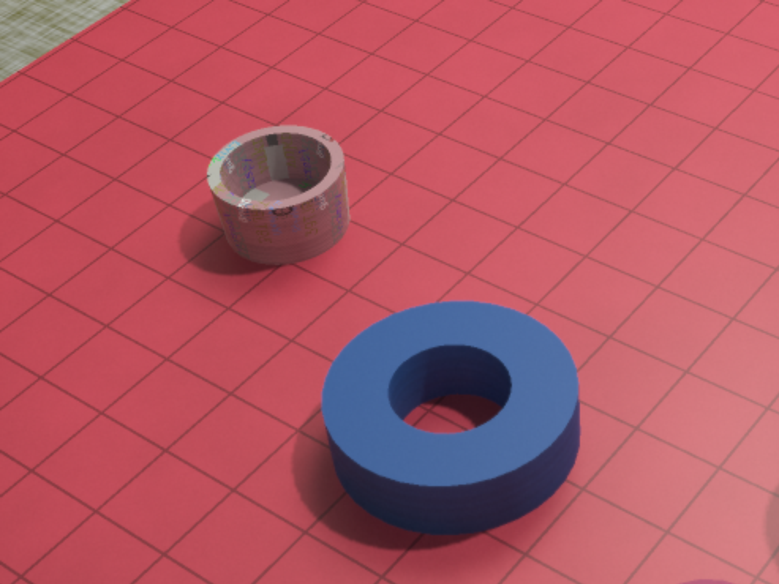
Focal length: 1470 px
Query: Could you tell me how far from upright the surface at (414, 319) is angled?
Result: 90°
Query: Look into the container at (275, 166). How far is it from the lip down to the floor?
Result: 17 mm
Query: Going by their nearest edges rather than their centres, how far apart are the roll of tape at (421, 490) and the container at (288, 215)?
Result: 54 mm
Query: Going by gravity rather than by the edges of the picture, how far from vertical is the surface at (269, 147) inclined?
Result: 3°
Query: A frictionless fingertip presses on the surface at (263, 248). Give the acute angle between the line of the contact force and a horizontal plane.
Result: 4°
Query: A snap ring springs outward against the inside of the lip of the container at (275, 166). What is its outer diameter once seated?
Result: 34 mm
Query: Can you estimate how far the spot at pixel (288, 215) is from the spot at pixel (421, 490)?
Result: 114 mm
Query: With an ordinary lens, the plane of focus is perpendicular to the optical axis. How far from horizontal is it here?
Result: 49°
